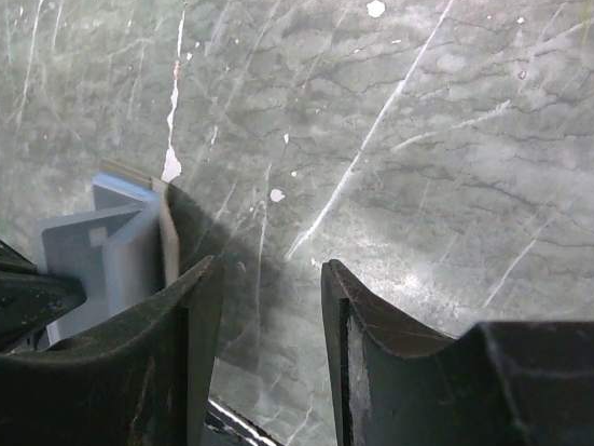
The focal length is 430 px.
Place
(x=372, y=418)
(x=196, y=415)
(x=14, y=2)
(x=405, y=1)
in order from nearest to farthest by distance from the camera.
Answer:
(x=372, y=418), (x=196, y=415), (x=405, y=1), (x=14, y=2)

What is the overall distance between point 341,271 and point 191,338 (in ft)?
0.15

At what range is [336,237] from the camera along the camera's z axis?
19.8 cm

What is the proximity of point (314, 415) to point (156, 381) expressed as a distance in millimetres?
153

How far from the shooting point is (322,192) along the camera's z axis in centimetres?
19.9

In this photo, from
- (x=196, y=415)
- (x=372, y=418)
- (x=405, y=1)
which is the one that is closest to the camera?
(x=372, y=418)

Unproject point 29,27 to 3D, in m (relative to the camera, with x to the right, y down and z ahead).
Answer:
(-0.213, -0.155, 0.327)

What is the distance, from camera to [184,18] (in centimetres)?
23.3

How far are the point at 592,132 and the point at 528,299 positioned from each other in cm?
6.2

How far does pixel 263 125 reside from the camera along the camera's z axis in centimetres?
21.3

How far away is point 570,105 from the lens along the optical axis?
141 mm

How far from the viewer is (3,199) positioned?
15.49 inches

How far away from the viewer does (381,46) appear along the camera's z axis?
0.17 m

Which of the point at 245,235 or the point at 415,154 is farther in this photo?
the point at 245,235

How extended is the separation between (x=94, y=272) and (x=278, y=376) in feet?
0.37

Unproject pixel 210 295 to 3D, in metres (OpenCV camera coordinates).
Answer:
(-0.029, 0.025, 0.145)

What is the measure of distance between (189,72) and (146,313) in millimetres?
178

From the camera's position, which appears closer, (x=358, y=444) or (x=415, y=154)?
(x=358, y=444)

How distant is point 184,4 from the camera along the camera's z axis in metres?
0.23

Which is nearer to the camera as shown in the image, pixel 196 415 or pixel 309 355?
pixel 196 415

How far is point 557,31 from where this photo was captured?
140 millimetres

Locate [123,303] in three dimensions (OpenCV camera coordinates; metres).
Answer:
(-0.092, 0.043, 0.223)

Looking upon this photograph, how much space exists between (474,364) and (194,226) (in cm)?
22.3
